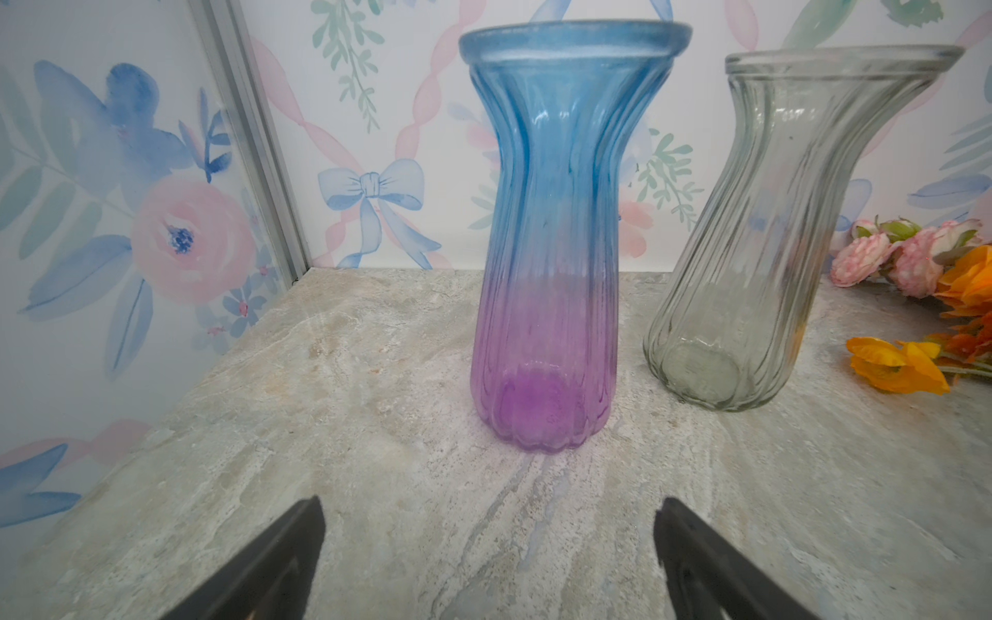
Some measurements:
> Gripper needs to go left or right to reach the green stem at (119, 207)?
left
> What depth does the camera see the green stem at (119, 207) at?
30.4 cm
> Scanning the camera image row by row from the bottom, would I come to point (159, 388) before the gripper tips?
no
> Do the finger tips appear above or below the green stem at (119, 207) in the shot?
below
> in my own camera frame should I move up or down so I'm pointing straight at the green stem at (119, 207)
up
